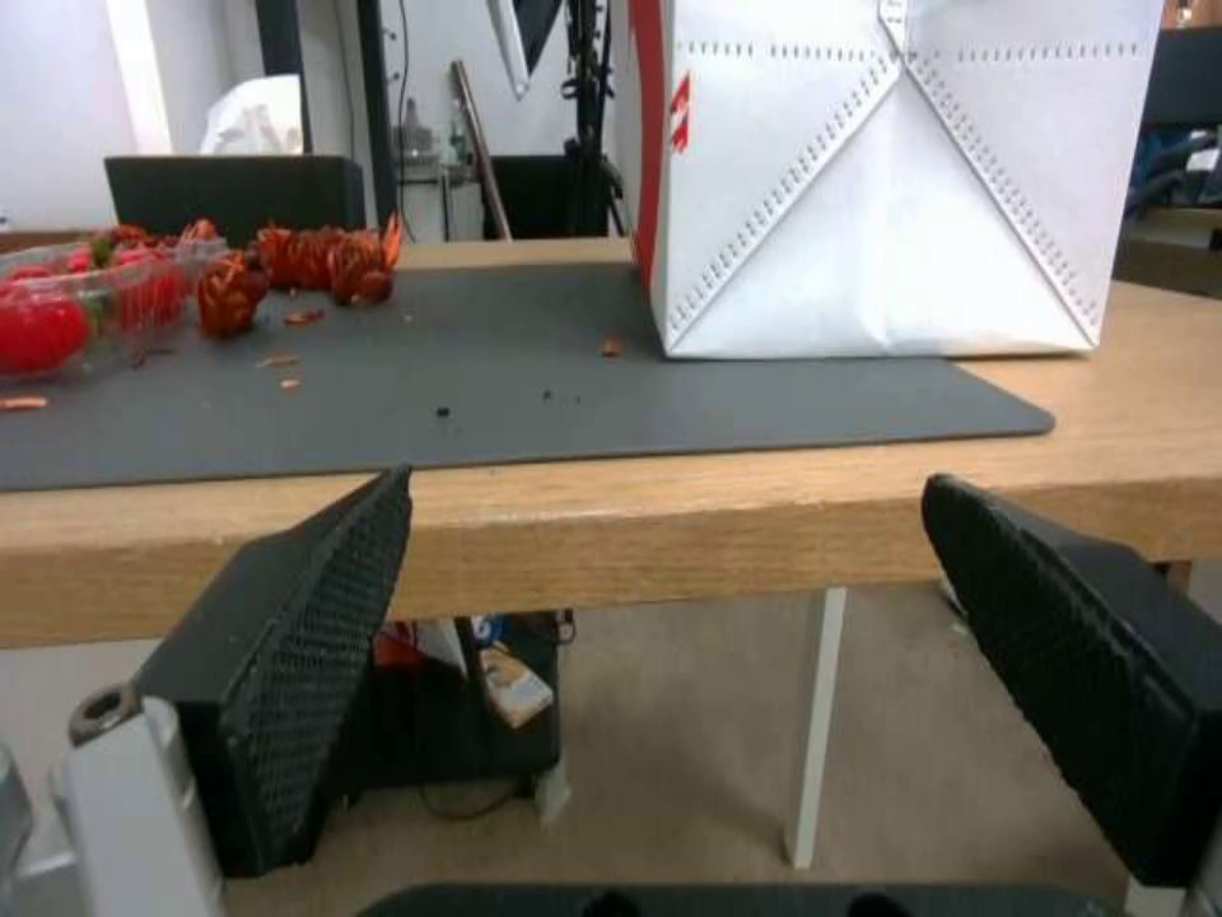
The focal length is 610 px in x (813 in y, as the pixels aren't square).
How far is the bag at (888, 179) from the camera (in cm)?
26.1
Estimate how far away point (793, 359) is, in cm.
26.9
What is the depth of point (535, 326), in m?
0.337
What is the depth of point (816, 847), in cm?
102.8
